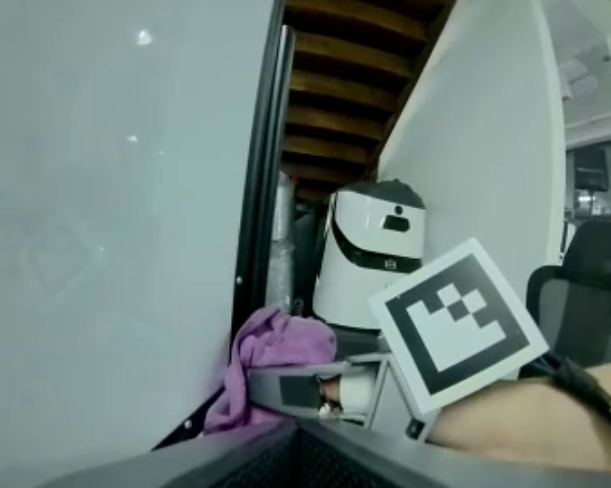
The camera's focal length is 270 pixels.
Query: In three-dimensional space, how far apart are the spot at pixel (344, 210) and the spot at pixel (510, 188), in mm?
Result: Looks like 834 mm.
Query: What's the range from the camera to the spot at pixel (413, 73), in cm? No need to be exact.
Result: That's 168 cm.
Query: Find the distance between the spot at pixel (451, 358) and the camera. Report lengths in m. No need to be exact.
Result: That's 0.11 m.
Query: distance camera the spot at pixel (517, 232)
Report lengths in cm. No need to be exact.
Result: The camera is 102 cm from the spot at pixel (517, 232).
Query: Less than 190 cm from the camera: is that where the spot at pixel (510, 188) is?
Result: Yep.
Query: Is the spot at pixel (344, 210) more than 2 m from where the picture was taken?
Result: Nope.
